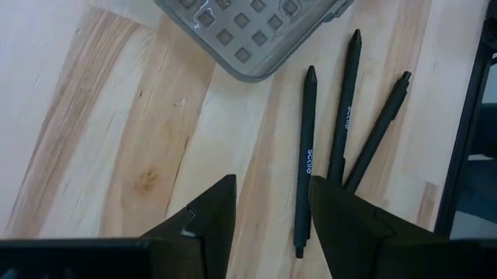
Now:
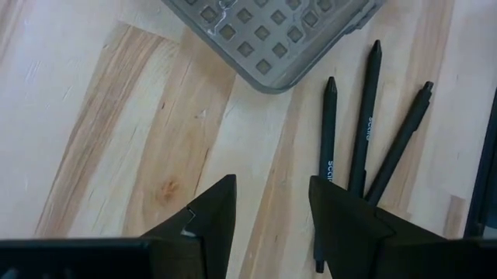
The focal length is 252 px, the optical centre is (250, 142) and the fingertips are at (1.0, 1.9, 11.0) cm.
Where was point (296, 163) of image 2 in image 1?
[276, 152]
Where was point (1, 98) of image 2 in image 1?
out of view
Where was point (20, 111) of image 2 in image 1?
out of view
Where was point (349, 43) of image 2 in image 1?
[329, 32]
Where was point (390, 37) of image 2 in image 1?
[371, 27]
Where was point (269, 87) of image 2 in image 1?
[248, 75]
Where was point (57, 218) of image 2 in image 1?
[31, 210]
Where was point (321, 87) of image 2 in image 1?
[301, 76]
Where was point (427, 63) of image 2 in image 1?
[405, 53]
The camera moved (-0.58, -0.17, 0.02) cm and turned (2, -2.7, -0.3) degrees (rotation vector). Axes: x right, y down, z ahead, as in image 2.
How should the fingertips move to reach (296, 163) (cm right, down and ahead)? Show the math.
Same point in image 1: (276, 152)
Lens distortion: small
With the camera's turn undone = (276, 152) rotated by (-2, 2.7, 0.3) degrees = (288, 161)
Shift in x = 288 − 296 = -8 px, too small to triangulate
Depth by eye ≈ 18.9 cm
Right of the camera = (x − centre x) × depth / focal length = (296 − 250) × 18.9 / 252 = 3.4 cm
Down from the camera = (y − centre y) × depth / focal length = (163 − 142) × 18.9 / 252 = 1.6 cm
Offset = (right, down, depth) − fingertips = (3.4, 1.6, 18.9) − (1.0, 1.9, 11.0) = (2.4, -0.3, 7.9) cm
Would the fingertips close on that exact spot? no
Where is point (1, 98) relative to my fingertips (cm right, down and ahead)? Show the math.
Same point in image 1: out of view, so can't triangulate
Depth by eye ≈ 15.0 cm
Right of the camera ≈ -15.0 cm
Down from the camera ≈ -2.7 cm
Offset = (right, down, depth) − fingertips = (-15.0, -2.7, 15.0) − (1.0, 1.9, 11.0) = (-16.0, -4.6, 4.0) cm
Would the fingertips close on that exact spot? no
